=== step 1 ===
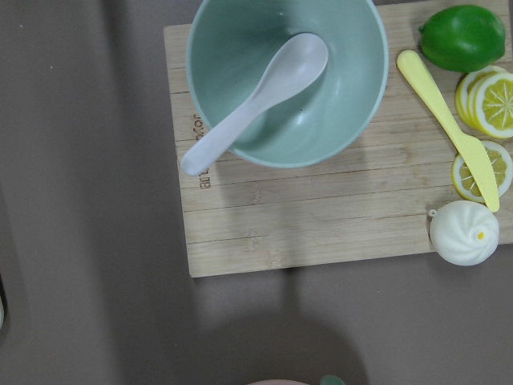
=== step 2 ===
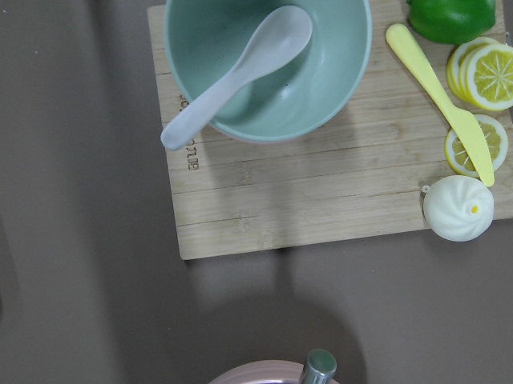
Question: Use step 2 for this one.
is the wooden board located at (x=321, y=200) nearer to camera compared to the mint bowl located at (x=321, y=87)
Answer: No

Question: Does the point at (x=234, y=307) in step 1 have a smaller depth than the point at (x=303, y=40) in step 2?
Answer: No

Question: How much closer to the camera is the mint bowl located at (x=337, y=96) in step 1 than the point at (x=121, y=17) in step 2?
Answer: 6.1 cm

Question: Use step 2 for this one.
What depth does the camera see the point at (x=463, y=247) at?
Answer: Approx. 36.1 cm

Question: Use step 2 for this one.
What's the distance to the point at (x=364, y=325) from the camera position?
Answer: Approx. 36.5 cm

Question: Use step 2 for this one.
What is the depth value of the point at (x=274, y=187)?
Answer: Approx. 35.1 cm

